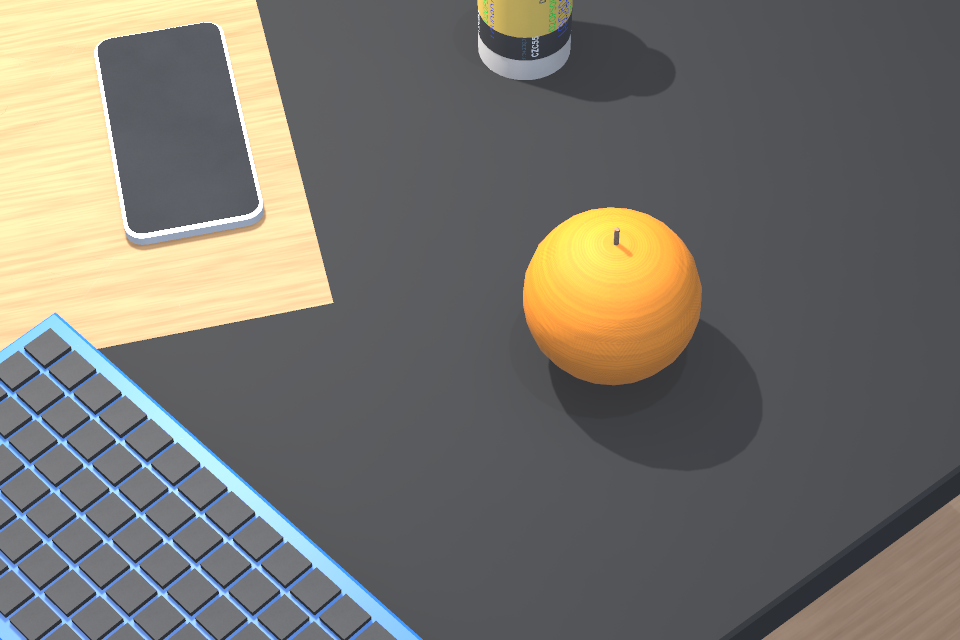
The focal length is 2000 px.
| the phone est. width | 7 centimeters |
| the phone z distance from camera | 105 centimeters |
